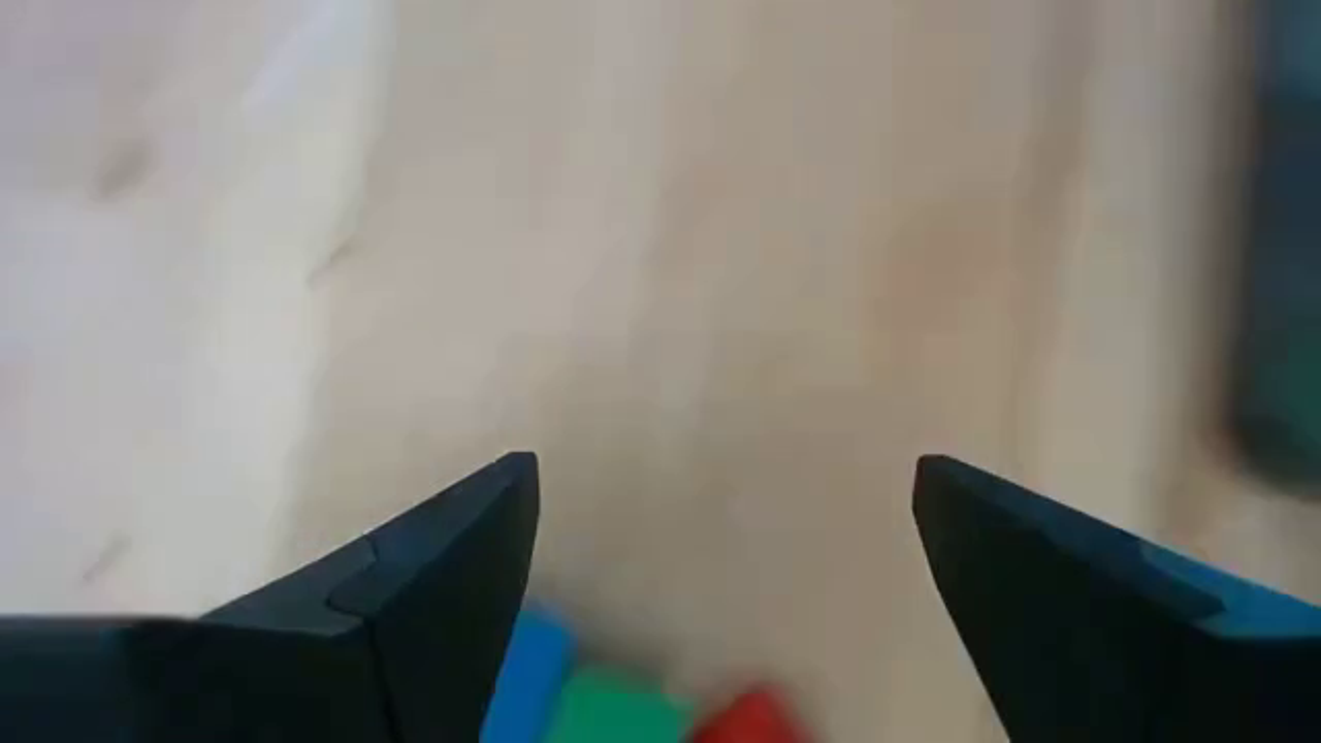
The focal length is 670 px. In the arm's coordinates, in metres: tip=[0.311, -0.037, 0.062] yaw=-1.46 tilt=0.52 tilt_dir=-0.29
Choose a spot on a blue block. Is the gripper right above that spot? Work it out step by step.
Blue block: at (539, 657)
Going straight down, the gripper lands at: (650, 483)
Error right in the image ≈ -0.028 m
Error up in the image ≈ -0.039 m
Image right, in the arm's axes = (cos(yaw), sin(yaw)) = (cos(-1.46), sin(-1.46)) = (0.111, -0.994)
Image up, in the arm's axes = (-sin(yaw), cos(yaw)) = (0.994, 0.111)
Move = error right · image right + error up · image up = -0.028 · (0.111, -0.994) + (-0.039) · (0.994, 0.111) = (-0.042, 0.024) m
Target = tip + move = (0.311, -0.037) + (-0.042, 0.024) = (0.269, -0.013) m
Length of the move = √((-0.042)² + 0.024²) = 0.048 m
Lined up (within 0.02 m)? 0.048 ≥ 0.02, so no
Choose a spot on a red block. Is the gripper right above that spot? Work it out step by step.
Red block: at (758, 715)
Going straight down, the gripper lands at: (650, 483)
Error right in the image ≈ 0.028 m
Error up in the image ≈ -0.059 m
Image right, in the arm's axes = (cos(yaw), sin(yaw)) = (cos(-1.46), sin(-1.46)) = (0.111, -0.994)
Image up, in the arm's axes = (-sin(yaw), cos(yaw)) = (0.994, 0.111)
Move = error right · image right + error up · image up = 0.028 · (0.111, -0.994) + (-0.059) · (0.994, 0.111) = (-0.056, -0.034) m
Target = tip + move = (0.311, -0.037) + (-0.056, -0.034) = (0.255, -0.071) m
Length of the move = √((-0.056)² + (-0.034)²) = 0.066 m
Lined up (within 0.02 m)? 0.066 ≥ 0.02, so no
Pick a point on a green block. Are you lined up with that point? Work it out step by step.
Green block: at (616, 711)
Going straight down, the gripper lands at: (650, 483)
Error right in the image ≈ -0.012 m
Error up in the image ≈ -0.051 m
Image right, in the arm's axes = (cos(yaw), sin(yaw)) = (cos(-1.46), sin(-1.46)) = (0.111, -0.994)
Image up, in the arm's axes = (-sin(yaw), cos(yaw)) = (0.994, 0.111)
Move = error right · image right + error up · image up = -0.012 · (0.111, -0.994) + (-0.051) · (0.994, 0.111) = (-0.052, 0.006) m
Target = tip + move = (0.311, -0.037) + (-0.052, 0.006) = (0.259, -0.031) m
Length of the move = √((-0.052)² + 0.006²) = 0.052 m
Lined up (within 0.02 m)? 0.052 ≥ 0.02, so no
